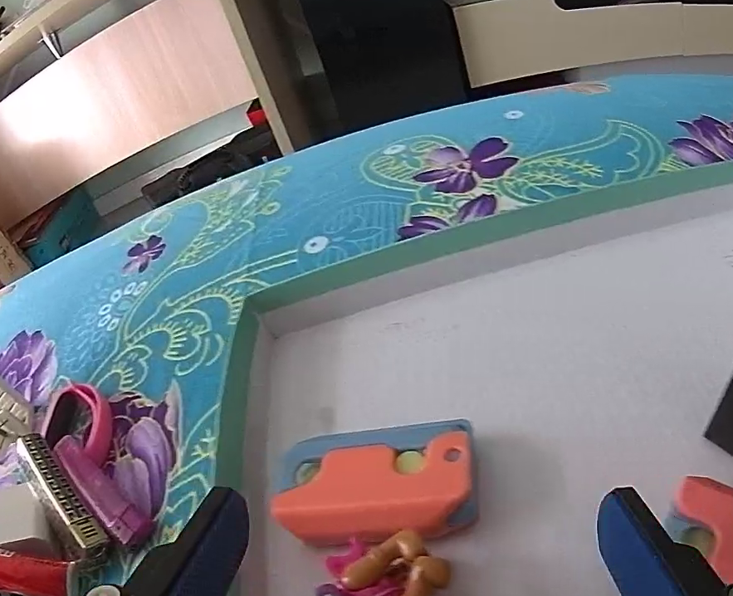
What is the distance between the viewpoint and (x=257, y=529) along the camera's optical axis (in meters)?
0.179

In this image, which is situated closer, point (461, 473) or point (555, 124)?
point (461, 473)

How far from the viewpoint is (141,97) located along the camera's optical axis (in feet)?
4.178

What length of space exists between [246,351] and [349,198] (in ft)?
0.451

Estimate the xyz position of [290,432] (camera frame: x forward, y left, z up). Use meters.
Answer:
(0.209, 0.033, -0.056)

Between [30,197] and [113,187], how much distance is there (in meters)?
0.310

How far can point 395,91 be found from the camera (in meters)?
1.178

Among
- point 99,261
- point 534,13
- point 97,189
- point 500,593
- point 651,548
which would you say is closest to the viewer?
point 651,548

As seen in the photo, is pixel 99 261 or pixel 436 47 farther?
pixel 436 47

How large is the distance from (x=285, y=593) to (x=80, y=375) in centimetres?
21.9

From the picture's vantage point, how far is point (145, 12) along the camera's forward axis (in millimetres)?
1114

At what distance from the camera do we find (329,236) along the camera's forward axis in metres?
0.303

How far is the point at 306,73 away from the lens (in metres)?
1.401

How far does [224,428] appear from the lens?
19.0cm

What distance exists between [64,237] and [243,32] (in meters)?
1.034

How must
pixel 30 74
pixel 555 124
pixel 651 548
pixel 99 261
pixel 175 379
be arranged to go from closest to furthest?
pixel 651 548 → pixel 175 379 → pixel 555 124 → pixel 99 261 → pixel 30 74

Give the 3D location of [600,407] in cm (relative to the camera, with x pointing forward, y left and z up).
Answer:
(16.9, -8.6, -3.9)

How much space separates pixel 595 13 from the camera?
1.052 metres

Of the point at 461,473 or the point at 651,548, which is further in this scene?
the point at 461,473

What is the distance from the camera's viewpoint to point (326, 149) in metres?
0.391

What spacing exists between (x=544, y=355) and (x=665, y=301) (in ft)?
0.201

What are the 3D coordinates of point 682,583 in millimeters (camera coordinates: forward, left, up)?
(63, -52, -47)

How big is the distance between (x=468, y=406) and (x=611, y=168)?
17.8 centimetres
